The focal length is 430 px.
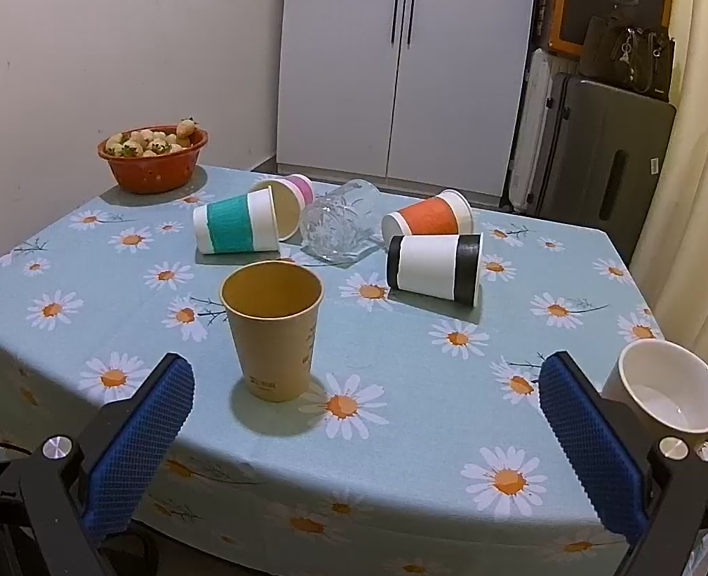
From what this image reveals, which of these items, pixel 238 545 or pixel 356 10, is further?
pixel 356 10

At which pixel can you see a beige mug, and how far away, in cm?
[672,392], 28.1 cm

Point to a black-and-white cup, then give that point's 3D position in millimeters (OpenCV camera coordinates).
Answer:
[433, 267], at (76, -19, 406)

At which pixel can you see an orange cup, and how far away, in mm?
(429, 214), 481 mm

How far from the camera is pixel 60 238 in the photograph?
0.475 m

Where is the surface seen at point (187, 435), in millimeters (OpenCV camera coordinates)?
(-116, 106, 276)

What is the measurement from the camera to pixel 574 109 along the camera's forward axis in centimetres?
105.9

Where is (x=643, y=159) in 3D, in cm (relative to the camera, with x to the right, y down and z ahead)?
(87.4, -36.3, 103.9)

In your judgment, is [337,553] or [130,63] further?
[130,63]

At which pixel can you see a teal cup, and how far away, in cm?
(236, 230), 45.1 cm

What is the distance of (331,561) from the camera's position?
0.326 metres

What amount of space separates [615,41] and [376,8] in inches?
36.73

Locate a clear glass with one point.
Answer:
(341, 220)

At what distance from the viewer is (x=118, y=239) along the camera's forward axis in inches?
19.33

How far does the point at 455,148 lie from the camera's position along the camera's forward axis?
5.524 feet

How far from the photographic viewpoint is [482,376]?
1.147 feet

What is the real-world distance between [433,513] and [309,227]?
1.111ft

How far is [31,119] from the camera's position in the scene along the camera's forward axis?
63.1 cm

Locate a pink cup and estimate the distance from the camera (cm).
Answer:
(292,195), 48.8 cm

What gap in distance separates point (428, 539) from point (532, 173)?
1.421 metres

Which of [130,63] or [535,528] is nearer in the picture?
[535,528]

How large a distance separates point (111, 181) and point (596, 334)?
3.489 ft

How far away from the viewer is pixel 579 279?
0.488 m
